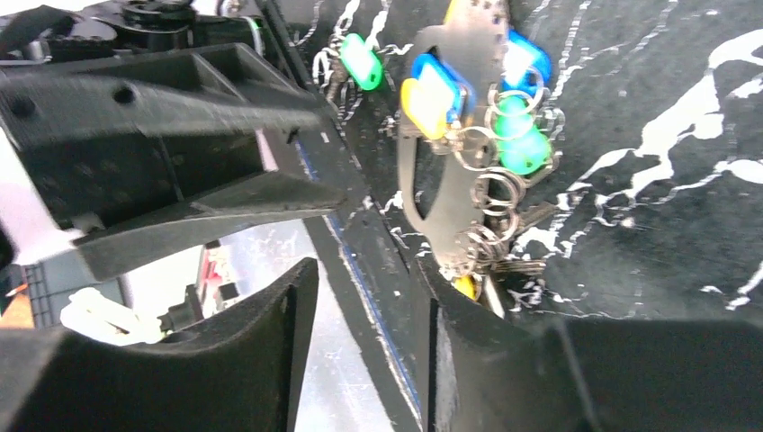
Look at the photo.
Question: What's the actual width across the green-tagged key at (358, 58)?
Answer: The green-tagged key at (358, 58): about 0.9 inches.

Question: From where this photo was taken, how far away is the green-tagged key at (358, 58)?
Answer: Roughly 10.7 inches.

